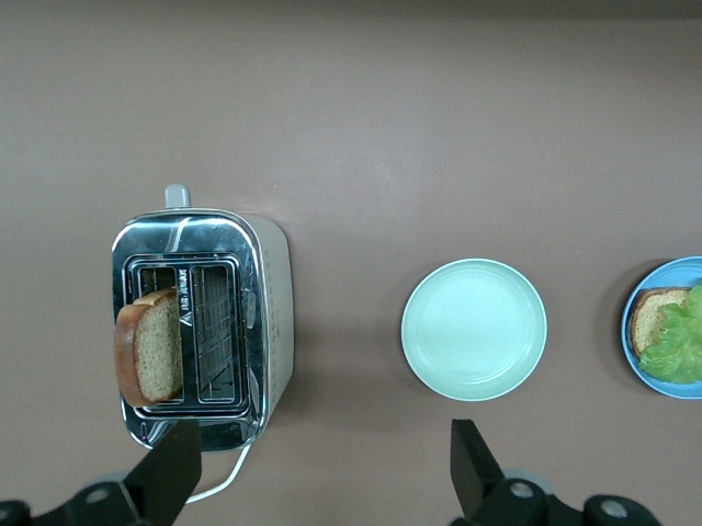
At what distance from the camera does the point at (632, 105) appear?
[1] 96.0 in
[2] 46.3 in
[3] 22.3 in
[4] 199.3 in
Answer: 3
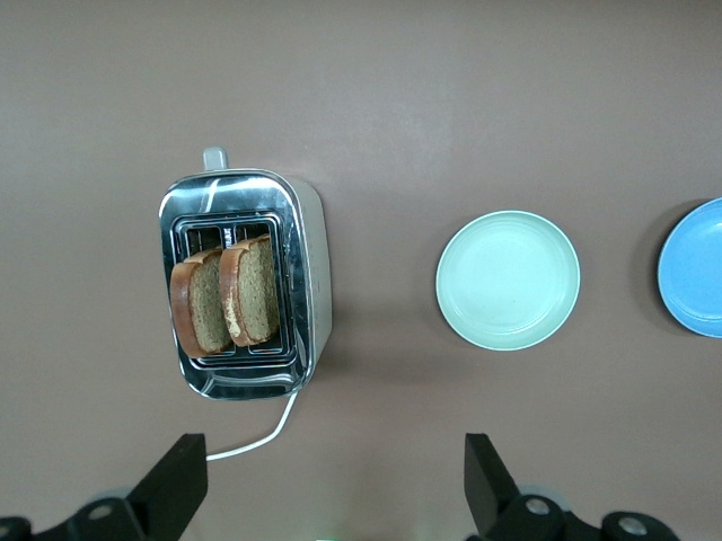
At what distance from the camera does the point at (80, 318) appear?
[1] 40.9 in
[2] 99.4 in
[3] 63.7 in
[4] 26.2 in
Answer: 4
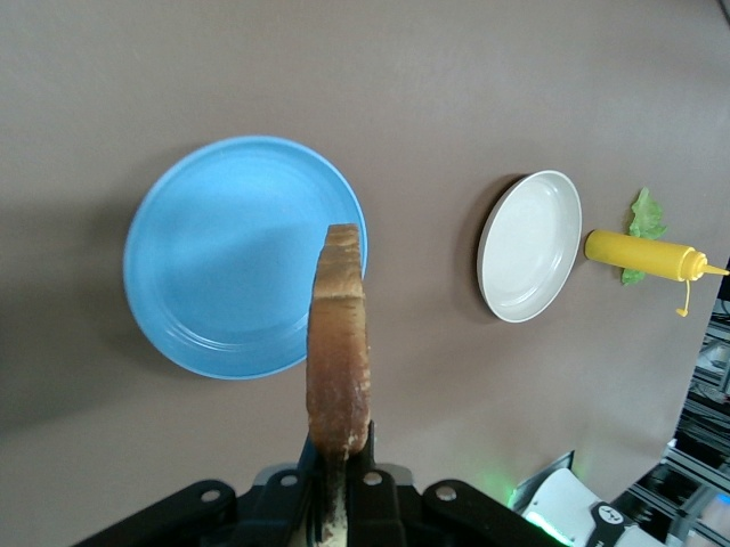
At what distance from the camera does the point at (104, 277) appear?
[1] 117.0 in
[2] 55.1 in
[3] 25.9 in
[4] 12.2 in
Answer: 4
